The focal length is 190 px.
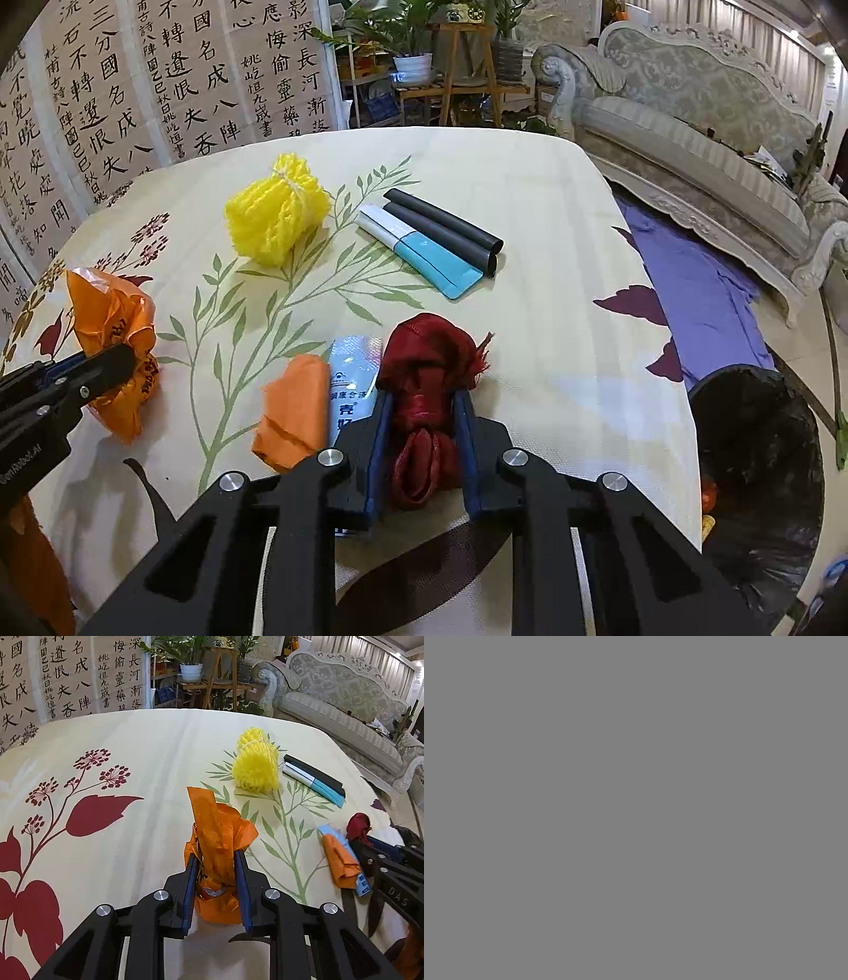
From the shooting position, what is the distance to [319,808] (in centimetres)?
20.1

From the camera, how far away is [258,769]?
0.180 meters

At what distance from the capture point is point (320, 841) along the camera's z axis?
0.170 meters

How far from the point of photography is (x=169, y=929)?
6.1 cm

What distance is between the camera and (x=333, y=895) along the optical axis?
0.131 metres

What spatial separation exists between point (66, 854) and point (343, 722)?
175.1cm

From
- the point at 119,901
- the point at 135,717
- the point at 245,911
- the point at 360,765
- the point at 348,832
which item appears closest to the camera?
the point at 245,911

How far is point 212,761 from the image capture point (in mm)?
239

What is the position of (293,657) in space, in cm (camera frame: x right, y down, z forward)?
(94.4, -178.1, 157.9)

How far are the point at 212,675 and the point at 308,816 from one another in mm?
1253

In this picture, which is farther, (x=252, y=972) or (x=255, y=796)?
(x=255, y=796)

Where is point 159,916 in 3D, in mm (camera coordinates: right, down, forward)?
(-21, 42, 65)

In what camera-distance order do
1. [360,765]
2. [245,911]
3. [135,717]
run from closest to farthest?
[245,911], [135,717], [360,765]

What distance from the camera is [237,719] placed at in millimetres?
349

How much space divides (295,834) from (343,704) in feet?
7.086

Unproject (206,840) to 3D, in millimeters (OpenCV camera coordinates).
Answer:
(-3, 18, 101)

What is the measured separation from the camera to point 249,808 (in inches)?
7.44

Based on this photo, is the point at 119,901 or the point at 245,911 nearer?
the point at 245,911

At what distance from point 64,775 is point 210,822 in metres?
0.225

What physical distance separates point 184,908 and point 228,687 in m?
1.426

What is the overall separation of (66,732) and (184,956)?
0.417 metres

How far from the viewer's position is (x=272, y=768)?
0.598 feet
